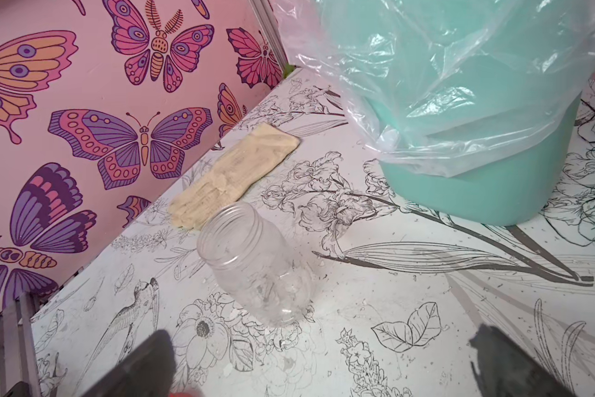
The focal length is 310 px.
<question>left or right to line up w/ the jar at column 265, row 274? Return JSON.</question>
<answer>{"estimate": "left"}</answer>
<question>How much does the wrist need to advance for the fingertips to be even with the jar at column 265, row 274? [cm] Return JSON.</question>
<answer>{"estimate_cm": 15}</answer>
